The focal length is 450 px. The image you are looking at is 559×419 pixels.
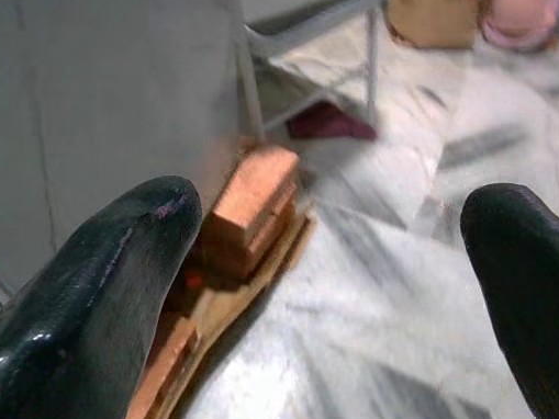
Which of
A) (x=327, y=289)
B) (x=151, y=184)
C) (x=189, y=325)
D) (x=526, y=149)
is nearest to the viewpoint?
(x=151, y=184)

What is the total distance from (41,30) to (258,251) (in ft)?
1.821

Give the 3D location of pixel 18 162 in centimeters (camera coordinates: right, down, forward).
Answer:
(-19.4, -3.5, 33.3)

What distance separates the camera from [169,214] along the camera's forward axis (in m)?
0.086

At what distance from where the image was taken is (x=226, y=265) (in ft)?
2.739

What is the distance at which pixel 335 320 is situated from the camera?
84.0cm

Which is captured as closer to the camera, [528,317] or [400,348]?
[528,317]

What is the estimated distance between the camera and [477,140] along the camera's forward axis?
1.161 meters

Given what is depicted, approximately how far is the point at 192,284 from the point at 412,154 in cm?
63.2

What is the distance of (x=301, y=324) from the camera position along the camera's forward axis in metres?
0.833

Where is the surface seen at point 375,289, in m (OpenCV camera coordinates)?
(0.188, 0.155, 0.880)

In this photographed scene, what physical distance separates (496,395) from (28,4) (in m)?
0.851

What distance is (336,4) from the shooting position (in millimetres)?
831

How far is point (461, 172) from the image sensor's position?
1.084m

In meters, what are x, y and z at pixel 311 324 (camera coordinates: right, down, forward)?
(0.059, 0.211, 0.834)

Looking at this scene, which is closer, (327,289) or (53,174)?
(53,174)

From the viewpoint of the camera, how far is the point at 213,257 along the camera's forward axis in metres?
0.833

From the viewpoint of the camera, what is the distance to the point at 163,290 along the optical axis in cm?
9.2

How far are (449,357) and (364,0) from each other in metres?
0.703

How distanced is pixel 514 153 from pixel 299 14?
0.704 metres

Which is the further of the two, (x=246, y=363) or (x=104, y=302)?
(x=246, y=363)

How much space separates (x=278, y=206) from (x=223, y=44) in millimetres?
321

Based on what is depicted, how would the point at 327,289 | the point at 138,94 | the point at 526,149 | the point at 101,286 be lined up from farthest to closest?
1. the point at 526,149
2. the point at 327,289
3. the point at 138,94
4. the point at 101,286
